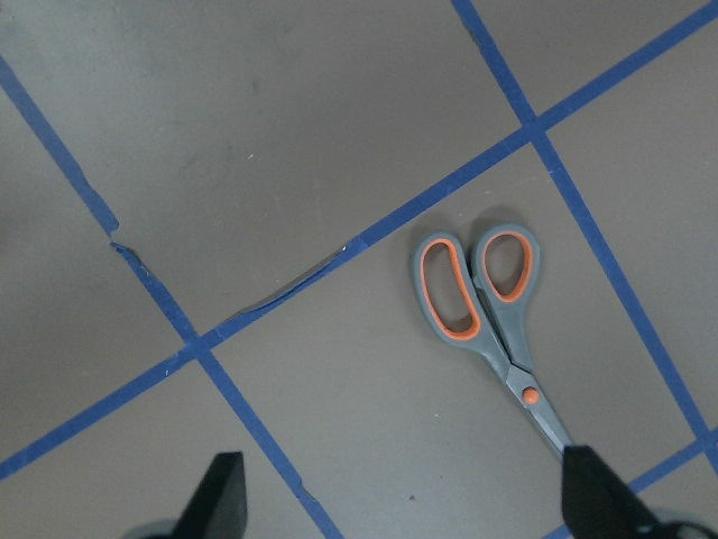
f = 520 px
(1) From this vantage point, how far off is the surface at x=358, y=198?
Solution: 0.312 m
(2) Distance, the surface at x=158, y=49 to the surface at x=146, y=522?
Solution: 0.289 m
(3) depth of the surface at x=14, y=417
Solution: 0.318 m
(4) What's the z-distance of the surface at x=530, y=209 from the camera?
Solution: 0.318 m
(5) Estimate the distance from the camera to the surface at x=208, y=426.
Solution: 0.326 m
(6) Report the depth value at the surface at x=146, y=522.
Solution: 0.332 m
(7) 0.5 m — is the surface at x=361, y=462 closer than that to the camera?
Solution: yep
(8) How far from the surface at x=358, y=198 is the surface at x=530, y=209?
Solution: 0.105 m
